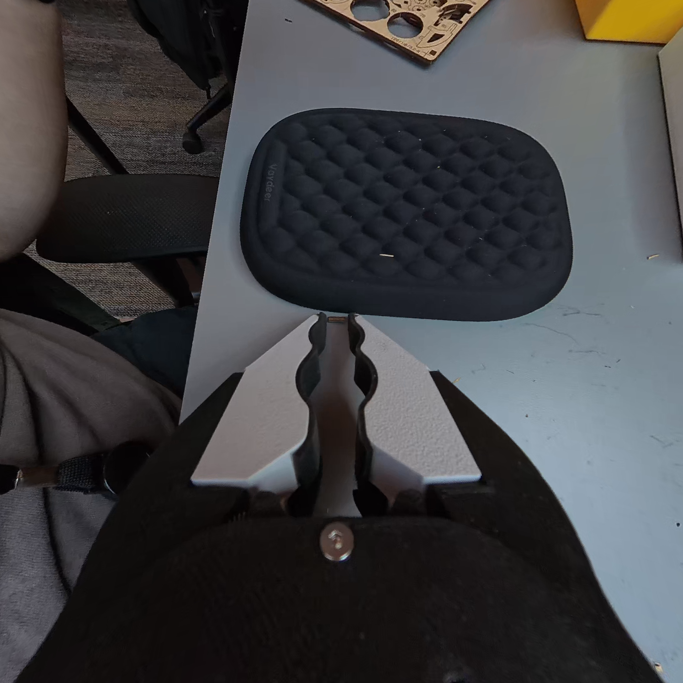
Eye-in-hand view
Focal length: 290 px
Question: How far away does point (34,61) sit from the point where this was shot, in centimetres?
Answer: 16.2 cm.

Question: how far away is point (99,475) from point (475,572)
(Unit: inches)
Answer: 6.9 in.

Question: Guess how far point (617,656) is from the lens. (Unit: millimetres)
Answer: 41 mm.

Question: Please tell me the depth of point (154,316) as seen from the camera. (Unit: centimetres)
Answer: 31.9 cm.

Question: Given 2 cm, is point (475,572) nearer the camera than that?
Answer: No.

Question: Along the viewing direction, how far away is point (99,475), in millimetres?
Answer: 145 mm.

